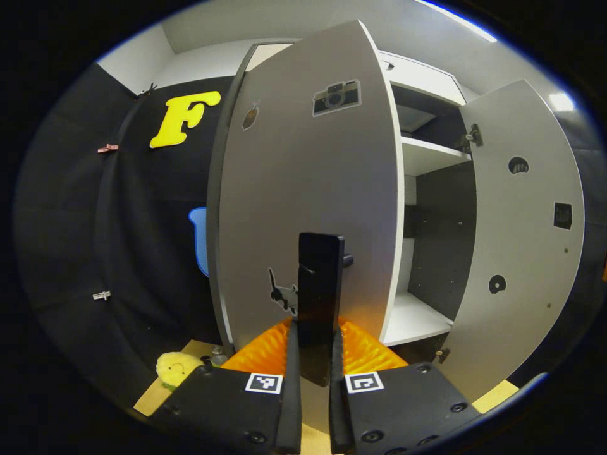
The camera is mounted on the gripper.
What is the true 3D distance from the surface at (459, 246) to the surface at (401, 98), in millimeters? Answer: 185 millimeters
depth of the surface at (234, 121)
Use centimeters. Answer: 17.6 centimeters
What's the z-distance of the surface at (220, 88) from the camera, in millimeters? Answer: 287 millimeters
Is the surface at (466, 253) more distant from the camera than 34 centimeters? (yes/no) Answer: no
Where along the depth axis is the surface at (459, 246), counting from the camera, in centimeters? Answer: 16.1 centimeters
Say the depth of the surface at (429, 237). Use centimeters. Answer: 22.0 centimeters
